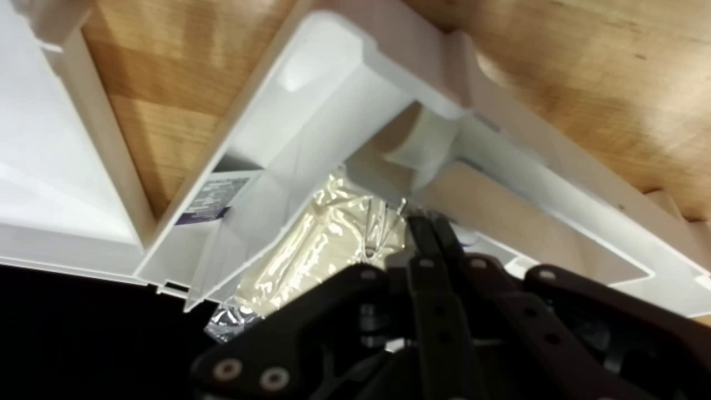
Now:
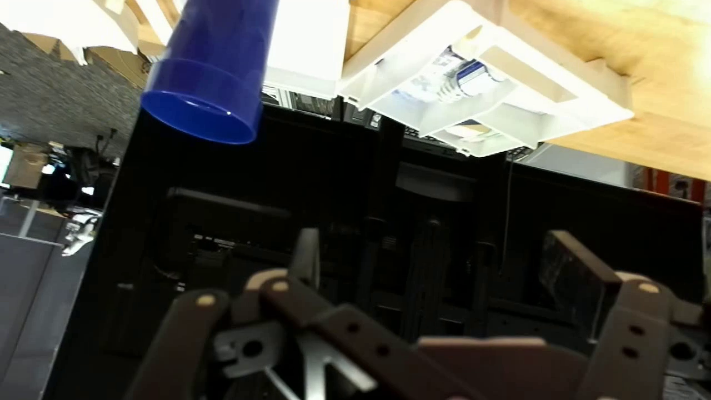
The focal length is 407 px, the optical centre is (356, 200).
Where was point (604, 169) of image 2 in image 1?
hidden
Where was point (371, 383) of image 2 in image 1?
on the gripper
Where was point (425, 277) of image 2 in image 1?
out of view
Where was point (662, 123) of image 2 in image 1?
out of view
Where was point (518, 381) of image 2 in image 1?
on the gripper
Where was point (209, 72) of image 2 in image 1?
out of view
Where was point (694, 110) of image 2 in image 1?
out of view
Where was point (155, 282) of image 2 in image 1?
out of view
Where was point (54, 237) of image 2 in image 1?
out of view
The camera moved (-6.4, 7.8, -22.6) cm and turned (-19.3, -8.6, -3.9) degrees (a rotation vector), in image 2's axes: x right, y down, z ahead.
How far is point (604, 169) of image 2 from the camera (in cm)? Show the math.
Match in image 1: hidden, so can't triangulate
Estimated depth ≈ 135.3 cm
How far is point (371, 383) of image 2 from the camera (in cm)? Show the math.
Match in image 1: it moves with the camera, so can't triangulate
Estimated depth ≈ 7.7 cm
